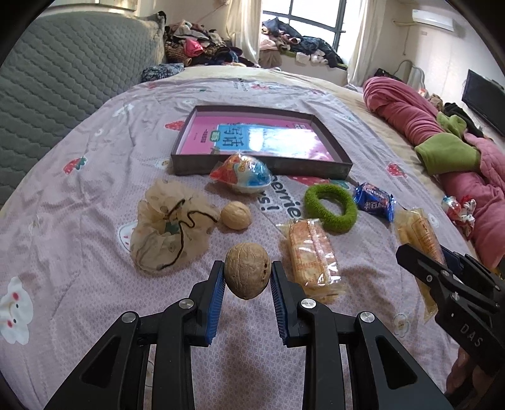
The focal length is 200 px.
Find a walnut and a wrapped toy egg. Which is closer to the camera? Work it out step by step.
Walnut: at (247, 274), depth ~ 10.1 cm
Wrapped toy egg: at (244, 173), depth ~ 23.6 cm
Comparison: 10.1 < 23.6
Closer: walnut
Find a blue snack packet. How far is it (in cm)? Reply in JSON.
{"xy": [375, 201], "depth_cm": 24.3}
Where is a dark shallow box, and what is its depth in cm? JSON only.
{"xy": [305, 166], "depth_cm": 29.3}
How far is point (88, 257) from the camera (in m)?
0.16
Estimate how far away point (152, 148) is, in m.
0.32
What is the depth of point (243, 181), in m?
0.24
